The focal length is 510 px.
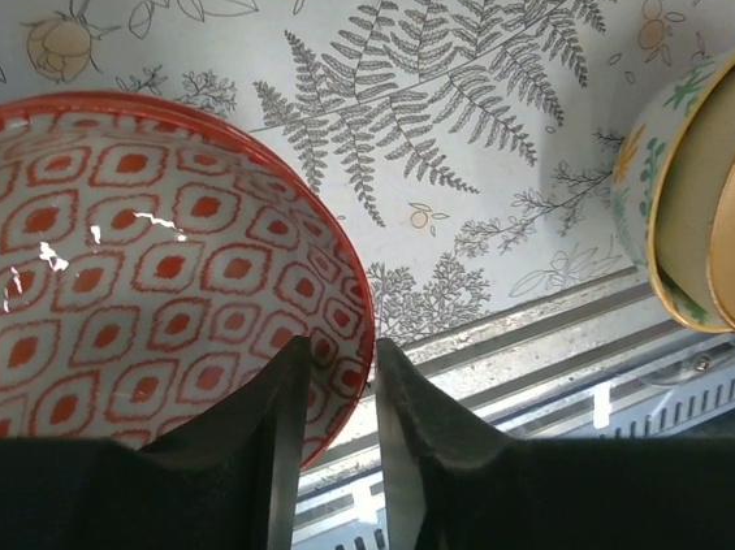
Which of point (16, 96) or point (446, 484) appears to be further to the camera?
point (16, 96)

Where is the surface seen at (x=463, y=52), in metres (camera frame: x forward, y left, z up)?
(0.193, -0.036, 0.084)

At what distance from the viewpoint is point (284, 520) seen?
0.089 m

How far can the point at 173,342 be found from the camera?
165 millimetres

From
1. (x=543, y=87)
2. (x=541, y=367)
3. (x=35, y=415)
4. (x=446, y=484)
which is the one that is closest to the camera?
(x=446, y=484)

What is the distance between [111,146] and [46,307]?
57 mm

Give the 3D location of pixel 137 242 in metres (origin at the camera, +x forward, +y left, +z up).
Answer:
(0.150, 0.069, 0.010)

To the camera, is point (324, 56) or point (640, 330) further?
point (640, 330)

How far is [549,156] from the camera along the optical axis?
0.222m

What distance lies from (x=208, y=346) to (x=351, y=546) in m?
0.162

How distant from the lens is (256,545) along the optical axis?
0.065m

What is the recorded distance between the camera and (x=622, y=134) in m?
0.231

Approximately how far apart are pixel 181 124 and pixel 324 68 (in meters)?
0.097

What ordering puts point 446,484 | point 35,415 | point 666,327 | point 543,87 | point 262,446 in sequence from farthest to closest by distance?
1. point 666,327
2. point 543,87
3. point 35,415
4. point 262,446
5. point 446,484

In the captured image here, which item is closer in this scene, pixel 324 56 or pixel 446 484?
pixel 446 484

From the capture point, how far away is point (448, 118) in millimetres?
200

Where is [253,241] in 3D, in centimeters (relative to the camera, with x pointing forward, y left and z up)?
(15.1, 3.4, 1.0)

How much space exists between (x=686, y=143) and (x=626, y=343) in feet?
0.465

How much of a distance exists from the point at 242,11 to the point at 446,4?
73 millimetres

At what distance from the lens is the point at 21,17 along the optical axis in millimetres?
144

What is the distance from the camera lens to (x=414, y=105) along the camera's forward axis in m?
0.194

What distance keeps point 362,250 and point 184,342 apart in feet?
0.259

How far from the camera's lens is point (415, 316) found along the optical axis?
22.8 cm
